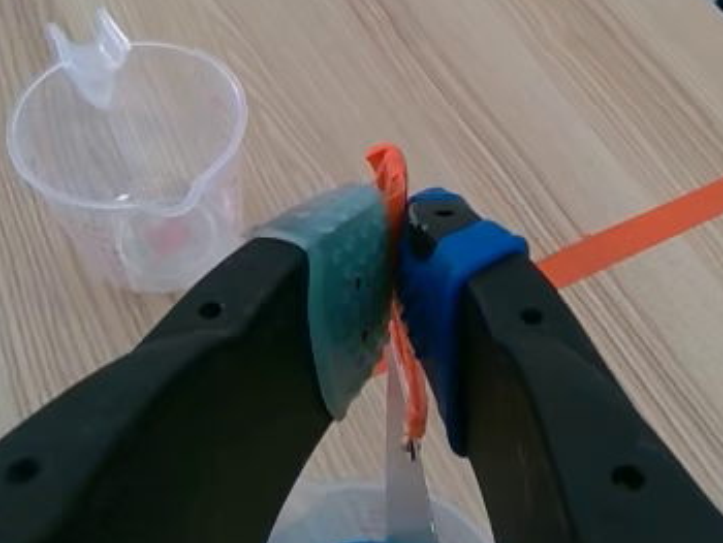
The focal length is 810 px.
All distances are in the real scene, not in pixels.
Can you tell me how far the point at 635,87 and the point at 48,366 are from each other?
36.5 cm

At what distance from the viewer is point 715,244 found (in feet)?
1.401

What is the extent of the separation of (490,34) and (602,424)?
0.478 metres

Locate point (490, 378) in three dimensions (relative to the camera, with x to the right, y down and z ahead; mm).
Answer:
(14, 12, 90)

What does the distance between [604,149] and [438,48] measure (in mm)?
125

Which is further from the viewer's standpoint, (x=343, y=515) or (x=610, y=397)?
(x=343, y=515)

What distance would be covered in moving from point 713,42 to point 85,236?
41.1cm

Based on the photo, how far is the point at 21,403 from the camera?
14.93 inches

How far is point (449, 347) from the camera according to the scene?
0.340ft

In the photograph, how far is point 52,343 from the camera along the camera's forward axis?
395 millimetres

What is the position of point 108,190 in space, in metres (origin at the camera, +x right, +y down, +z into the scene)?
(-0.124, -0.041, 0.418)

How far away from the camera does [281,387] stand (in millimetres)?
101

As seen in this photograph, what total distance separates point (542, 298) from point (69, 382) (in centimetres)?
33.1

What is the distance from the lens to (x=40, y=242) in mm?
424

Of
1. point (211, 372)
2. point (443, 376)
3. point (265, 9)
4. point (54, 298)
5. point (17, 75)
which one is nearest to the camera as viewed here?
point (211, 372)

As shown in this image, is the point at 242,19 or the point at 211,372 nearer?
the point at 211,372

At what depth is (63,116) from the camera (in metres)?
0.377

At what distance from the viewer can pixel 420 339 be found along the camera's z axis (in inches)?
4.49

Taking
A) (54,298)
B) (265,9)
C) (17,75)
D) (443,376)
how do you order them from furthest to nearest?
(265,9), (17,75), (54,298), (443,376)

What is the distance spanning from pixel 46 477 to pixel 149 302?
1.137 ft

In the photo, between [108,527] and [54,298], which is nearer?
[108,527]

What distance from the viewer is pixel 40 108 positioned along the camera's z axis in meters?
0.363

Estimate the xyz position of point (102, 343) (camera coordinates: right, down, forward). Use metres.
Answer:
(-0.118, 0.032, 0.395)
